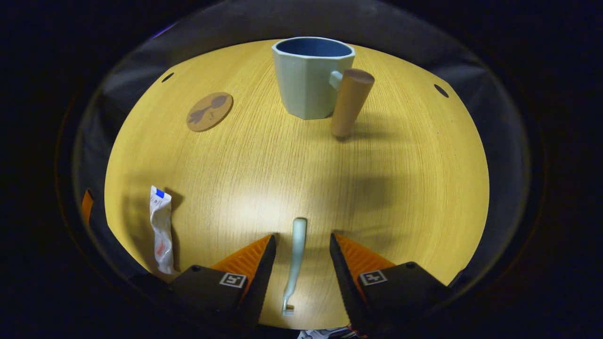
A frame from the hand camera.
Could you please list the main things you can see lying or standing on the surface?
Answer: Mug, coaster, white packet, slim pale object
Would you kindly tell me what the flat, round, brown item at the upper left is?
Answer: It looks like a coaster.
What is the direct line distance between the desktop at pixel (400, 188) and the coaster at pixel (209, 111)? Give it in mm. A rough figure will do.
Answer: 293
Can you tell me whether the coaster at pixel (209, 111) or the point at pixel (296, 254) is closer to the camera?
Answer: point at pixel (296, 254)
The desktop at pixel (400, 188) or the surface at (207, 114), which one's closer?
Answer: desktop at pixel (400, 188)
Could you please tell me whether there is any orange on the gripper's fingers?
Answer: Yes, there is orange on the gripper's fingers.
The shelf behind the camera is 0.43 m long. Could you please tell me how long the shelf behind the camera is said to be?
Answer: The shelf is said to be 0.43 m long.
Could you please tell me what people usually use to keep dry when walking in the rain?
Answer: An umbrella or raincoat
